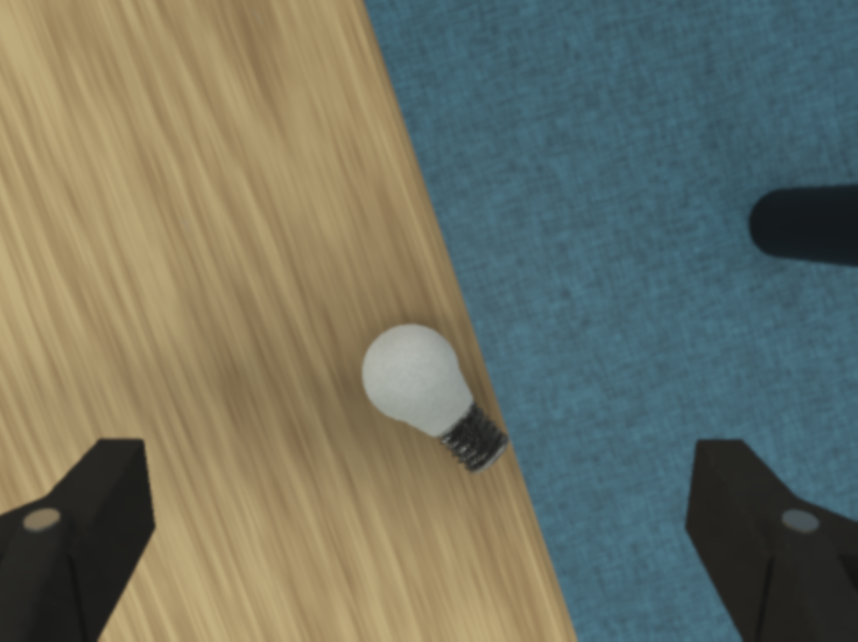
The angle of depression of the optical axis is 82°.
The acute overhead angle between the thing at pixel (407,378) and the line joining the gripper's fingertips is 47°.
